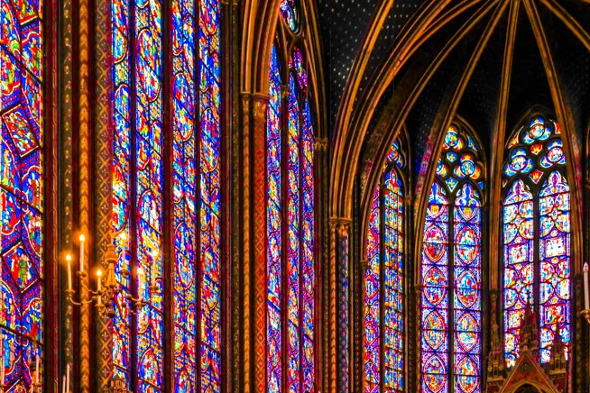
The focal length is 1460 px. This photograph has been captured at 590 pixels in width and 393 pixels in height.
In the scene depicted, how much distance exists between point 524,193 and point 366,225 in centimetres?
483

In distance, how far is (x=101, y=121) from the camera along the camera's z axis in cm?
1760

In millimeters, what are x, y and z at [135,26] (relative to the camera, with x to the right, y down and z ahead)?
(-2175, -2323, 19935)

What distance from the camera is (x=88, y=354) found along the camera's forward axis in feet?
55.3

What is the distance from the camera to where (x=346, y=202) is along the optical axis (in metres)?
30.8

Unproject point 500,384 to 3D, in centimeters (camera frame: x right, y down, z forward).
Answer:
(469, 430, 3341)

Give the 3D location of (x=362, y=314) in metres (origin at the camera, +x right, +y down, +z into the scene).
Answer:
(1.47, 2.57, 31.83)

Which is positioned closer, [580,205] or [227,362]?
[227,362]

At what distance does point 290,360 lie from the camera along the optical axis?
27139 millimetres

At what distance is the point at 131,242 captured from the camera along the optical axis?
18.9 metres

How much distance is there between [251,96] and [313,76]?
5603 mm

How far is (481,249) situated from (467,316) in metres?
1.73

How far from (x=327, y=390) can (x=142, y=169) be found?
10.8 metres

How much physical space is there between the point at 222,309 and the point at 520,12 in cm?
1309

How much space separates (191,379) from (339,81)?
10.9 metres

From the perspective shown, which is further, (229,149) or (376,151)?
(376,151)

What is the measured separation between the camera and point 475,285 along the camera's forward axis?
35.5 metres

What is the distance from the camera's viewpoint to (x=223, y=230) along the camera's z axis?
76.3 ft

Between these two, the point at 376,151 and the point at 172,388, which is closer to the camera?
the point at 172,388

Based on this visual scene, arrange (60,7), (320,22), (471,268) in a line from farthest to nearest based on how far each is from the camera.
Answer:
(471,268) → (320,22) → (60,7)

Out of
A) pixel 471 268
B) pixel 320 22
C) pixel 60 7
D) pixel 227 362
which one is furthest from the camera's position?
pixel 471 268

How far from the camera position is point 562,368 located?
108 feet

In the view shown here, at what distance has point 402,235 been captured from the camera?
35.2m
